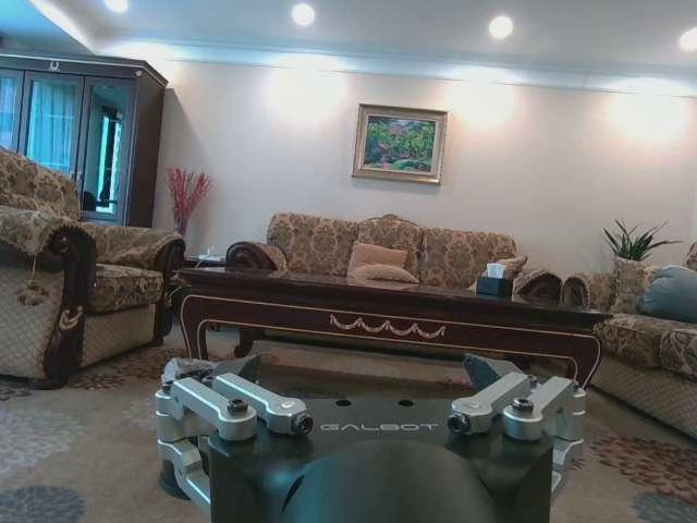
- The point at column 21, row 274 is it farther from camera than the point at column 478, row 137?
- no
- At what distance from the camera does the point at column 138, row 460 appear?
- 3.9 ft
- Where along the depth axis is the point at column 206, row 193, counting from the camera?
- 12.8 ft
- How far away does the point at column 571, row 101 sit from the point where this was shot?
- 12.3 ft
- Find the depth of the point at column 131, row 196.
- 11.7 ft
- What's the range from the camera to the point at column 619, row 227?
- 12.2 ft
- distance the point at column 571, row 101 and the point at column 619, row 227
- 3.9 ft
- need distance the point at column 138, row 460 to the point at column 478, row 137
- 11.7 ft
